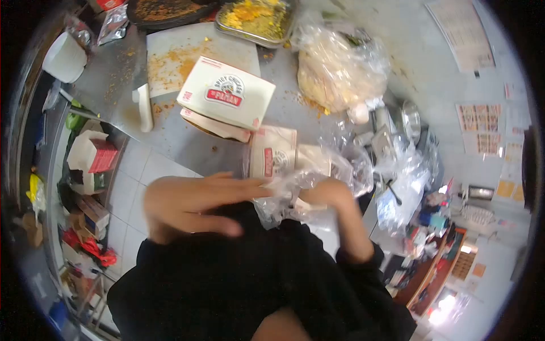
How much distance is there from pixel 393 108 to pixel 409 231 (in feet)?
2.499

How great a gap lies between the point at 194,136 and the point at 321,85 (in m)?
0.362

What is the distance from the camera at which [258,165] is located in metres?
0.400

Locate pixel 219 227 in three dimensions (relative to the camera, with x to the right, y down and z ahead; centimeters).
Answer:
(-5.3, 6.0, 16.9)

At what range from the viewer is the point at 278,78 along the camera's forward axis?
1.523 ft

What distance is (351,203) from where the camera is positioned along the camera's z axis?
0.261 metres

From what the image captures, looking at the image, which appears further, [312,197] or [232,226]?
[312,197]

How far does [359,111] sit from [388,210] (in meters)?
0.468

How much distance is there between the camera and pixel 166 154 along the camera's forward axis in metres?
0.388

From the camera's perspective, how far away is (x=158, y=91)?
1.161 feet

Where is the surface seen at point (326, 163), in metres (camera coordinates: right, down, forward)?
(0.146, -0.017, 0.444)

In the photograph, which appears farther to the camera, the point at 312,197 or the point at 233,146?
the point at 233,146

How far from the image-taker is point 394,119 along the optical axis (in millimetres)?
628

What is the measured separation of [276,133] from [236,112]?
126mm

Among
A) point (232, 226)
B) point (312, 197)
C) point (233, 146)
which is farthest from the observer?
point (233, 146)

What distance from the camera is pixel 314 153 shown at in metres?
0.443

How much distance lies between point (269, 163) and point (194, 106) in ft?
0.699

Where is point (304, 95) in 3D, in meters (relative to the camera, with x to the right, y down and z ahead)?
(0.102, -0.226, 0.491)

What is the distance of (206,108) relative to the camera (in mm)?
295

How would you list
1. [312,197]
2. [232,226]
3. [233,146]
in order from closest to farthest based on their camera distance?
[232,226] < [312,197] < [233,146]

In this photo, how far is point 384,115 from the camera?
0.548 metres

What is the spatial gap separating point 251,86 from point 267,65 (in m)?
0.195
